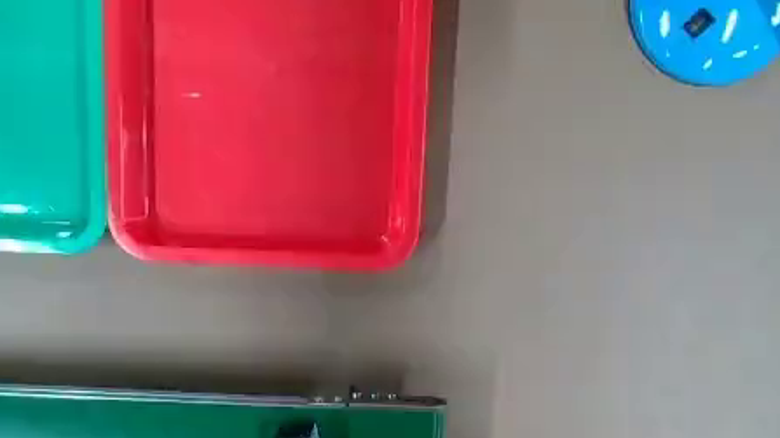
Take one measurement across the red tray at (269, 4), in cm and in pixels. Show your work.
True size: about 26.0 cm
Edge pixels: (107, 76), (426, 76)
Size in pixels = 426 - 107 = 319 px
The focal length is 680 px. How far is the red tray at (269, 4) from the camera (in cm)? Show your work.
Distance = focal length * true size / size in pixels = 680 * 26.0 / 319 = 55.4 cm
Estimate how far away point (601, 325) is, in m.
0.607
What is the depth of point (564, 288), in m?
0.602
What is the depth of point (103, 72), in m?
0.551
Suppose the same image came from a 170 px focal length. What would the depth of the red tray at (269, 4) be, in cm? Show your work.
Distance = focal length * true size / size in pixels = 170 * 26.0 / 319 = 13.9 cm
